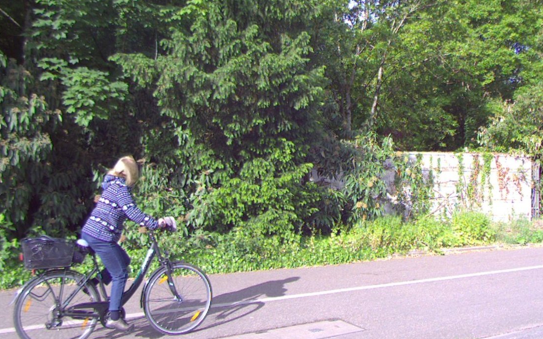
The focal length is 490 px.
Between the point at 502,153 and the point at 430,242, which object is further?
the point at 502,153

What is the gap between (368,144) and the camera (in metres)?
11.4

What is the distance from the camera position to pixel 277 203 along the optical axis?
29.4ft

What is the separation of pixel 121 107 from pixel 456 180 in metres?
13.0

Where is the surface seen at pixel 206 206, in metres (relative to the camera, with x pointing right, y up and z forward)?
(-1.11, -0.61, 8.42)

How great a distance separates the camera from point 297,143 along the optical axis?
10079mm

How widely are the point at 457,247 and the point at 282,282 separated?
5168mm

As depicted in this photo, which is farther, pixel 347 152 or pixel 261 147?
pixel 347 152

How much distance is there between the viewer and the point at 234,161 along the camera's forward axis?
365 inches

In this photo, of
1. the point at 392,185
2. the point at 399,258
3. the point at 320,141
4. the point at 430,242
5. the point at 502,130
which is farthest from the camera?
the point at 502,130

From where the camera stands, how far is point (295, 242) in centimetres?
921

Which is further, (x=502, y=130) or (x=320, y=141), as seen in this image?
(x=502, y=130)

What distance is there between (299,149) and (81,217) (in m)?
5.85

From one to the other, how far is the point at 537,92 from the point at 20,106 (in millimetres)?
18270

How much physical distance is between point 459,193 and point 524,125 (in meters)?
7.00

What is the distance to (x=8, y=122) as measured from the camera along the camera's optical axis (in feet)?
24.4

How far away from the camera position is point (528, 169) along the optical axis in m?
18.2

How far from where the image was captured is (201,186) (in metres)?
9.13

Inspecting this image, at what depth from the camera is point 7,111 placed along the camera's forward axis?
7.51 m

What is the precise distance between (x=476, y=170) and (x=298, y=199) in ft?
37.6

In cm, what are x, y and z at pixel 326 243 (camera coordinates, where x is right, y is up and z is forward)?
(108, -138, 932)

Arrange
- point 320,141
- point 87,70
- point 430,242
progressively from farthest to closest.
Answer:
point 320,141, point 430,242, point 87,70

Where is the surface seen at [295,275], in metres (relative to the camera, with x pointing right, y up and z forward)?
(0.39, -1.62, 7.62)
